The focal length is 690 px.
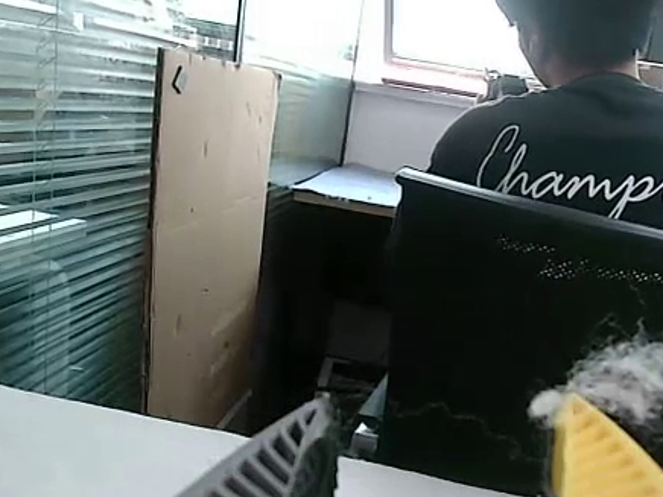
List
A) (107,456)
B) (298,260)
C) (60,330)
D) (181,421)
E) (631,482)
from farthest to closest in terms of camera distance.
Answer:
1. (298,260)
2. (181,421)
3. (60,330)
4. (107,456)
5. (631,482)

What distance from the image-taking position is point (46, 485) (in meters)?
0.41

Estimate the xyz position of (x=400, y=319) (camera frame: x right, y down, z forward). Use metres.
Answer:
(0.063, 0.065, 0.621)

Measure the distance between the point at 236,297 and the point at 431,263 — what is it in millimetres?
844

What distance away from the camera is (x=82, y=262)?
0.94 meters

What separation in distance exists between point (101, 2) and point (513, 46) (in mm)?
1565

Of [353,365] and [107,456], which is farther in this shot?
[353,365]

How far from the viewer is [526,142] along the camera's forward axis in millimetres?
826

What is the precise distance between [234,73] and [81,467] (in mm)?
865

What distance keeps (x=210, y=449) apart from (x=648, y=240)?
32.4 centimetres

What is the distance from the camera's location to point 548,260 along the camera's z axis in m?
0.51

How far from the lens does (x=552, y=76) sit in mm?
897

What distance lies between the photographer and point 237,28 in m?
1.22

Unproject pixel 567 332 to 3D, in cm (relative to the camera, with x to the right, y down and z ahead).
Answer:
(18.9, 6.7, 53.4)

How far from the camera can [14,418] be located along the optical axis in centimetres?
47.4

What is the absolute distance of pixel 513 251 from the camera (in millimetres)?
515

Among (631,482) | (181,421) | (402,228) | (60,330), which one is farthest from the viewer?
(181,421)

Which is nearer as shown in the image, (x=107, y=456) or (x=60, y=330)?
(x=107, y=456)

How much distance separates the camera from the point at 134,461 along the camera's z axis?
438 millimetres

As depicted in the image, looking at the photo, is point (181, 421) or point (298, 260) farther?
point (298, 260)

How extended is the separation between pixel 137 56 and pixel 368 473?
2.382 ft

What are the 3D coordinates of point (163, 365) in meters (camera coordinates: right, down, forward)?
(-0.263, 0.185, 1.102)

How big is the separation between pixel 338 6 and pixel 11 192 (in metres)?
1.22
